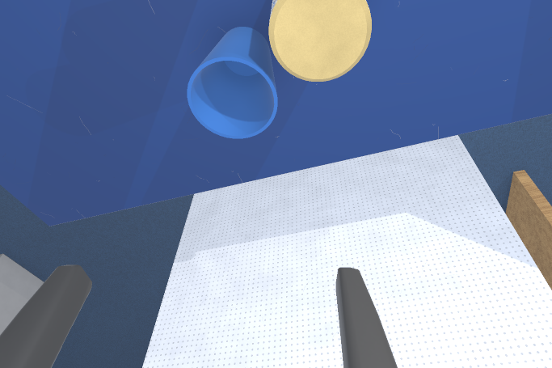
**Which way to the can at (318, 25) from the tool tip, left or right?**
Right.

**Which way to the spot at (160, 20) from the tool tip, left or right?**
Left.

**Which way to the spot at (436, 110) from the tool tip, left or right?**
Right.

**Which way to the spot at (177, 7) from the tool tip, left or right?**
Left.

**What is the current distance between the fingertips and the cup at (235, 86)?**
27 cm.

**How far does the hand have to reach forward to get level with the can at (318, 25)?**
18 cm.

